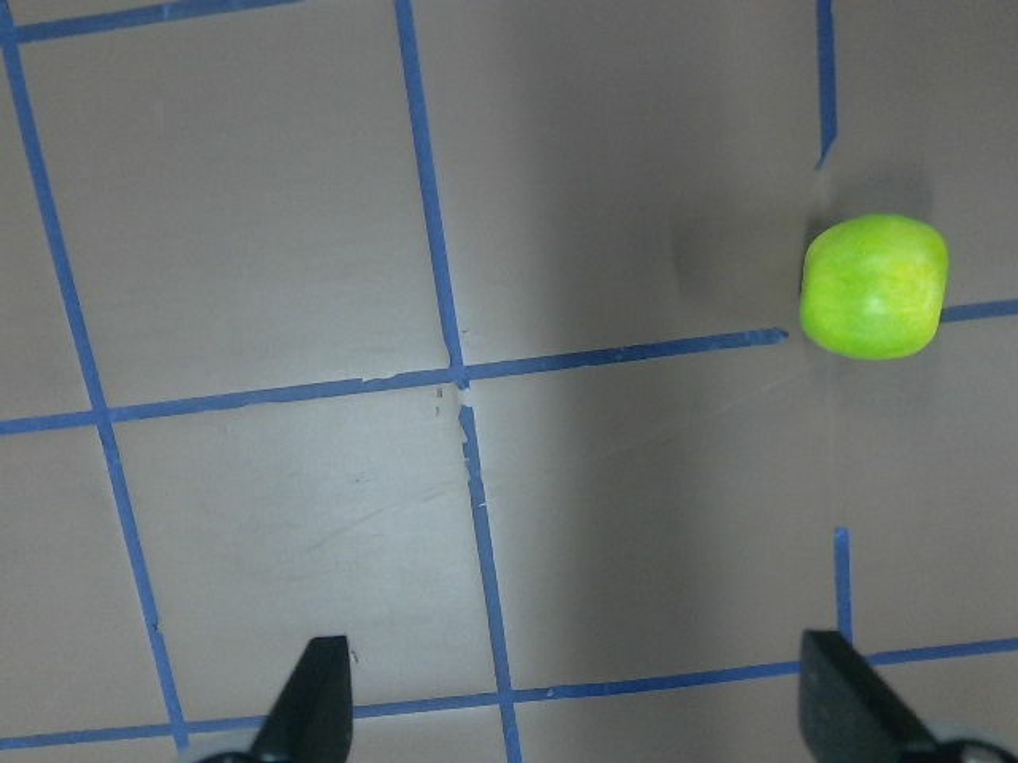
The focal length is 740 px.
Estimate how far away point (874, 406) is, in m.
0.475
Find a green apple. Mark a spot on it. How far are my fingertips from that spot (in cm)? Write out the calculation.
Where the fingertips would meet: pixel (570, 648), depth ≈ 16.0 cm
Green apple: pixel (875, 271), depth ≈ 39.0 cm
Forward = object depth - fingertip depth = 39.0 - 16.0 = 23.0 cm
Right of the fingertips ≈ 17.9 cm
Down from the fingertips ≈ -11.8 cm
Total distance = sqrt(forward^2 + right^2 + down^2) = sqrt(23.0^2 + 17.9^2 + (-11.8)^2) = 31.4 cm
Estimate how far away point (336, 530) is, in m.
0.499
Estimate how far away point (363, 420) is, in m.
0.482
